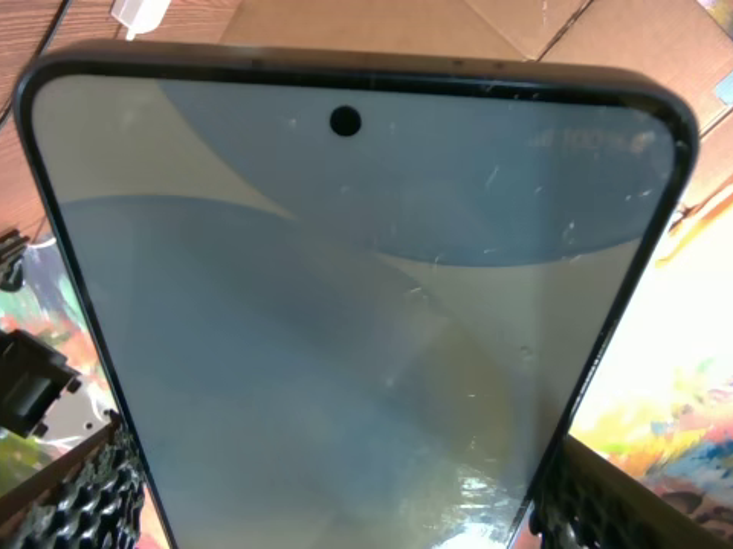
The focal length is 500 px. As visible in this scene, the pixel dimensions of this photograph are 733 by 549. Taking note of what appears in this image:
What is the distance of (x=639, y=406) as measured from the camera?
1161 mm

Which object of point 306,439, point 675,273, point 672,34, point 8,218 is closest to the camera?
point 306,439

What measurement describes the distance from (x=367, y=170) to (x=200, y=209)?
0.071ft

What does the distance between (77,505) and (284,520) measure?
0.145ft

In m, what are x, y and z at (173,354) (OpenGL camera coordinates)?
(-0.030, -0.012, -0.075)

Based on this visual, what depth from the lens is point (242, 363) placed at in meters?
0.076

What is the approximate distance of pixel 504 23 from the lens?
797 millimetres

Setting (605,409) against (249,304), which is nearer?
(249,304)

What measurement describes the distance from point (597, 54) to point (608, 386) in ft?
2.351

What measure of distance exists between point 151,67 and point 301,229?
0.081ft

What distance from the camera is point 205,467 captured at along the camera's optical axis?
8.9 cm

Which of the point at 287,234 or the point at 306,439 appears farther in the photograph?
the point at 306,439

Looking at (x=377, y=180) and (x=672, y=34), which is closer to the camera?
(x=377, y=180)

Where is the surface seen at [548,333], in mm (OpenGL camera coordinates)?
(26, -8, -71)

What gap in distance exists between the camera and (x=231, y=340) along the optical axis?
0.073m

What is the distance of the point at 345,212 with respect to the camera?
0.062 m

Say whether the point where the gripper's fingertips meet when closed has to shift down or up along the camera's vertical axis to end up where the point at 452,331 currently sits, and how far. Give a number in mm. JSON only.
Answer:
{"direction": "up", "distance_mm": 26}

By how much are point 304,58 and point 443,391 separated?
0.052m

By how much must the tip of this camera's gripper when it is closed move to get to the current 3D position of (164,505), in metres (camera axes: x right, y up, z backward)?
(-0.036, -0.012, -0.002)

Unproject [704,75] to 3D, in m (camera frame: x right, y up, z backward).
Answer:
(0.550, 0.324, -0.818)

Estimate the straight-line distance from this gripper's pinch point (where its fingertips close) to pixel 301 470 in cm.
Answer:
1.0

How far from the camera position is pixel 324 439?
84mm

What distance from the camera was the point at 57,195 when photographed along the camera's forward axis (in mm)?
62

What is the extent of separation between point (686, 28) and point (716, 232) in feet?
1.244

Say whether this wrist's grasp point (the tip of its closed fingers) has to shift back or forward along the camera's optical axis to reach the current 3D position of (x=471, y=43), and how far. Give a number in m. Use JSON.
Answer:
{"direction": "forward", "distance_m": 0.719}

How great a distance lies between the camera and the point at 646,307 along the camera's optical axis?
40.70 inches

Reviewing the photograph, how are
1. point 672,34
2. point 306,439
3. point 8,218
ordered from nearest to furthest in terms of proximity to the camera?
1. point 306,439
2. point 8,218
3. point 672,34
